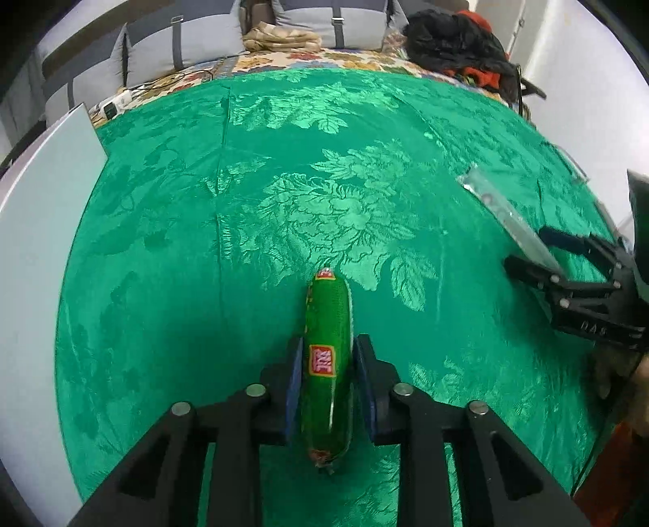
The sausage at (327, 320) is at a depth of 111 millimetres.
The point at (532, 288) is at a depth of 156 millimetres.
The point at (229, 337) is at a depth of 126 millimetres.
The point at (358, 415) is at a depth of 114 millimetres.
